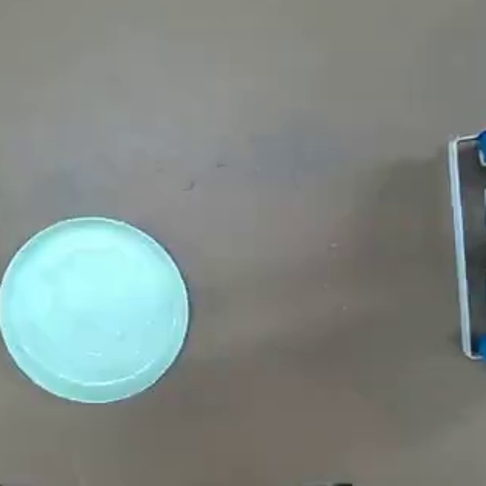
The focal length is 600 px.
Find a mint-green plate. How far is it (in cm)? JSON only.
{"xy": [93, 292], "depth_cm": 59.3}
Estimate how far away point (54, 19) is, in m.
0.550
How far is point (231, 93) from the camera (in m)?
0.570
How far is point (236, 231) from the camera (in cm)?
59.4
